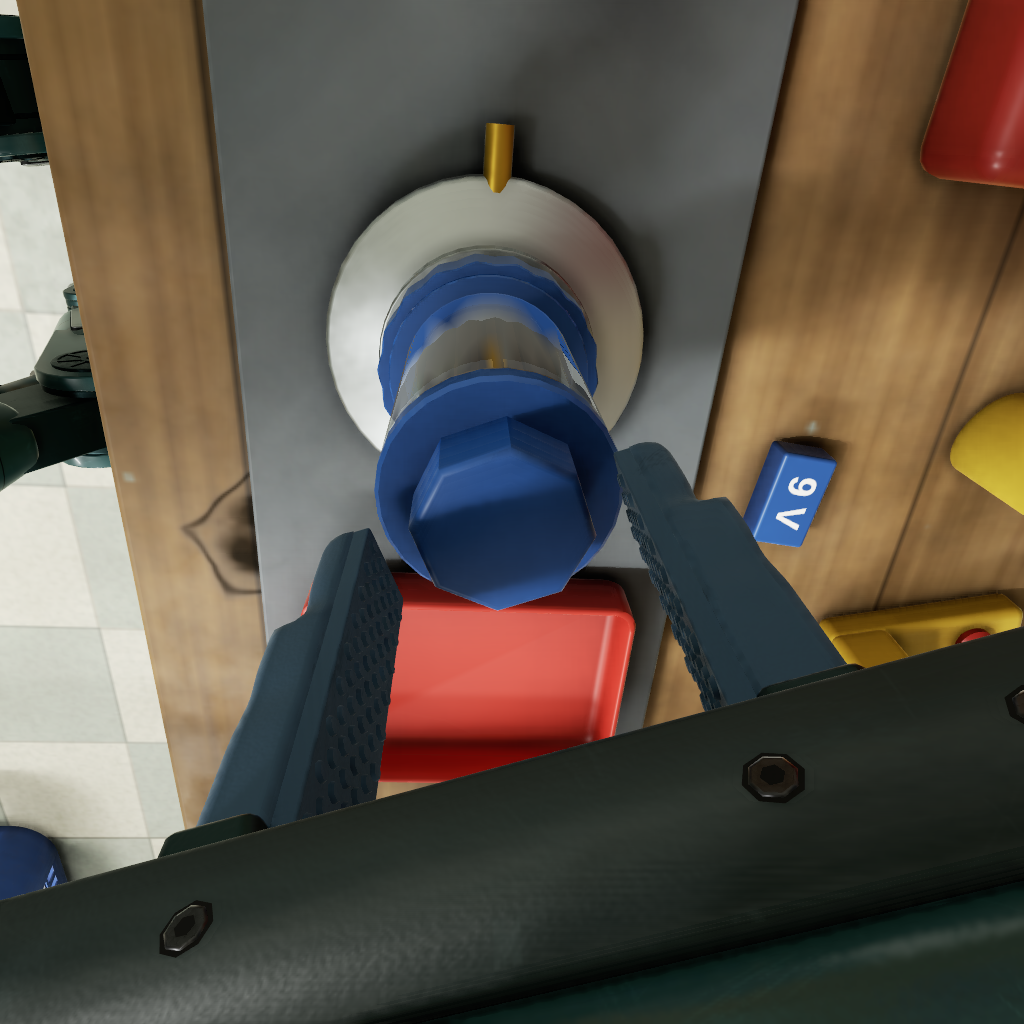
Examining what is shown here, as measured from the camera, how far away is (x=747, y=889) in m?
0.05

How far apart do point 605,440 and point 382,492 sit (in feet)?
0.17

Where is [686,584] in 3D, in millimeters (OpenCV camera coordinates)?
(25, 10, 101)

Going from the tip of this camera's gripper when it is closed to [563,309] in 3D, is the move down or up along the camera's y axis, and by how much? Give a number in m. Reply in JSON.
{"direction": "up", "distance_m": 0.071}

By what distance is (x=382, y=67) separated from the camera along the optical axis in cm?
24.6

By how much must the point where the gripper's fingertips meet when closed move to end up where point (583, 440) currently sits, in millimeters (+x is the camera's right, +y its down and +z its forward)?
(18, -20, 8)

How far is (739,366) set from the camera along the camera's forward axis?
0.32m

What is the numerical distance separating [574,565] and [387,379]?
0.403 ft

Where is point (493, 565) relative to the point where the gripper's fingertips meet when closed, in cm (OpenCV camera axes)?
(-0.2, 0.8, 0.1)

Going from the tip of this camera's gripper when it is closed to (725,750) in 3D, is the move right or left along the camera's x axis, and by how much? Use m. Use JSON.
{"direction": "right", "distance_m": 0.020}

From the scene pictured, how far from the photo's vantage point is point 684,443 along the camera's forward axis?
1.044 ft

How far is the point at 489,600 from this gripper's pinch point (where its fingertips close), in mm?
17

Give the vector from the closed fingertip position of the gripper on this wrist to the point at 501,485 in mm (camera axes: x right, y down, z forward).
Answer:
(0, -9, -8)

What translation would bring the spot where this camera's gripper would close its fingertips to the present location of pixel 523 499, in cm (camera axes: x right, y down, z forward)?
(0.4, -0.6, -0.6)

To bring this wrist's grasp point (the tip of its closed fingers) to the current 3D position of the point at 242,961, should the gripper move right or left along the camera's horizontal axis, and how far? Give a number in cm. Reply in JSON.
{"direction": "left", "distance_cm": 1.9}

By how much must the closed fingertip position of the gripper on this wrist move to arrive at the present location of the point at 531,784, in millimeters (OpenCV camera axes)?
(4, 20, -90)

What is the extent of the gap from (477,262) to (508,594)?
12.4 cm

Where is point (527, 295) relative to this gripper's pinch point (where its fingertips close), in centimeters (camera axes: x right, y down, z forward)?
(0.7, -7.5, 8.3)

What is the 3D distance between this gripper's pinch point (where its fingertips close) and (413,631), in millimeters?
212

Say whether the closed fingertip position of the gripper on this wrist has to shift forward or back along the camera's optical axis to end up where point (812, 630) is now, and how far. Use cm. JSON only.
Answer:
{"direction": "back", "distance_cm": 6.7}
